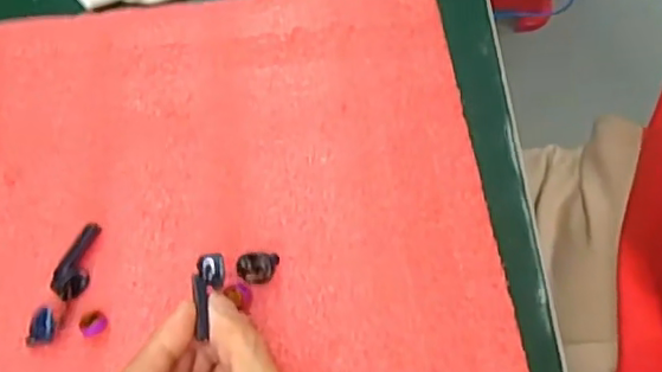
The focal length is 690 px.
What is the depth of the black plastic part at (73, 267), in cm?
30.6
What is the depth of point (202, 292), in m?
0.27
